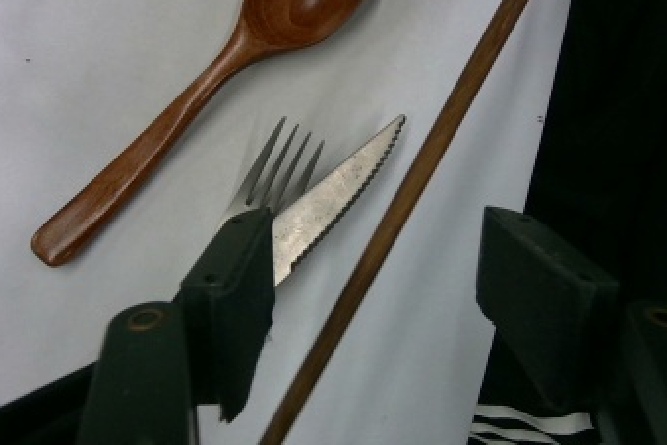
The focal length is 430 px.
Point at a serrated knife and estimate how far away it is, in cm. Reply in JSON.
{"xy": [339, 193], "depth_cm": 15.7}
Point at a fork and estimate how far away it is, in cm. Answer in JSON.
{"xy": [248, 188], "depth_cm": 16.9}
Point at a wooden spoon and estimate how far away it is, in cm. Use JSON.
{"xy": [191, 111], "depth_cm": 16.8}
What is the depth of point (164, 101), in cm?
17.3
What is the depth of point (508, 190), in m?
0.18
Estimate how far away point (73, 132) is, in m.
0.17
